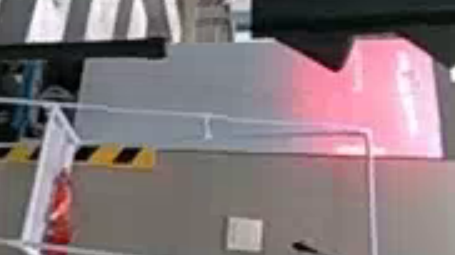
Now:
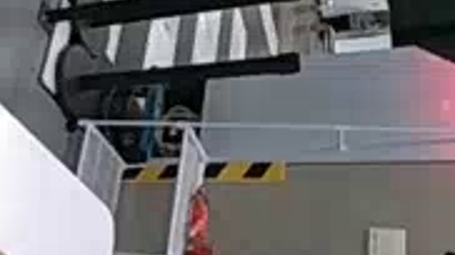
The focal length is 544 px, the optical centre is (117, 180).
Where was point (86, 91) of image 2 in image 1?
out of view
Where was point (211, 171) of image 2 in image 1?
[82, 154]
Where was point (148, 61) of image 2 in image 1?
[31, 36]
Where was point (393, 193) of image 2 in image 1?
[254, 184]
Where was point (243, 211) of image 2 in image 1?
[111, 196]
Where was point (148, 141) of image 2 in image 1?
[22, 120]
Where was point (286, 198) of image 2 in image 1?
[153, 185]
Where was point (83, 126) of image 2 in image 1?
out of view
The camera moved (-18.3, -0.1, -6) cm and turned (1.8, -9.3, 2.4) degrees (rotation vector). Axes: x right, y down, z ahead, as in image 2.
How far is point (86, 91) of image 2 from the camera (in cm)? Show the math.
In image 1: out of view, so can't triangulate
Estimated depth ~ 222.4 cm
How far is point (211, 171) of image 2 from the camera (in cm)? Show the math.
In image 1: (82, 154)
Lens distortion: small
Corrected for the turn = (82, 154) rotated by (-1.8, 9.3, -2.4) degrees = (170, 171)
Shift in x = 170 - 211 = -41 px
Pixels from centre = 170 - 117 = 53 px
Depth = (focal length * move right - pixels from centre * move ahead) / shift = (544 * (-18.3) - 53 * (-6)) / (-41) = (-9955.2 - (-318)) / (-41) = -9637.2 / (-41) = 235.1 cm
